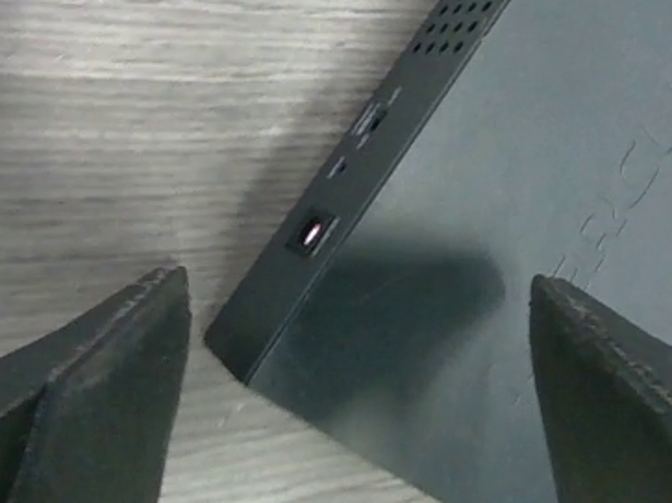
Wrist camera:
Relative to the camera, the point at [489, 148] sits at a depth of 5.9 inches.
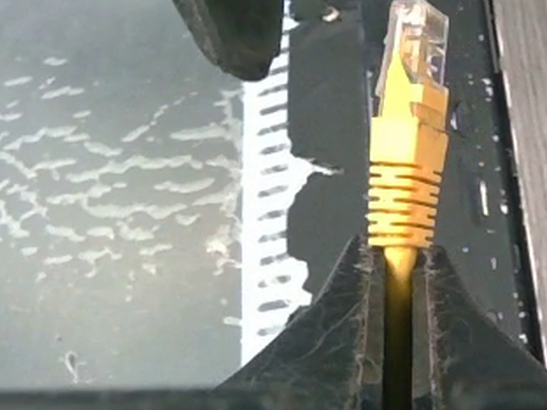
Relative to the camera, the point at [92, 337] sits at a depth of 15.4 inches.
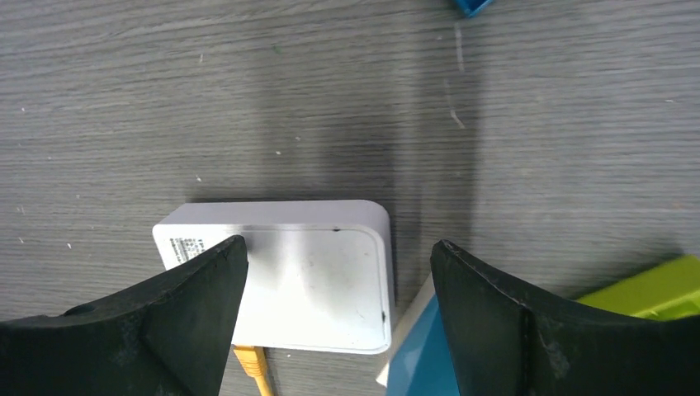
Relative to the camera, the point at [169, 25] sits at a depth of 5.9 inches.
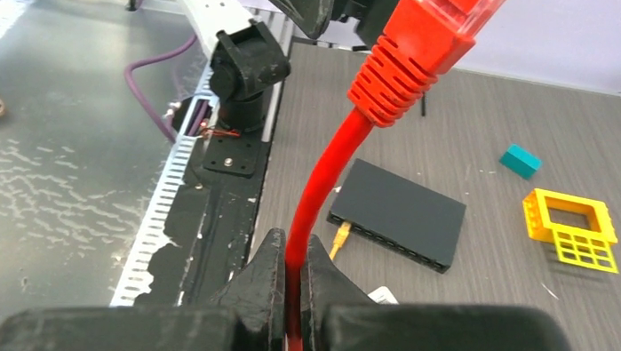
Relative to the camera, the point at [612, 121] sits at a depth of 27.5 inches.
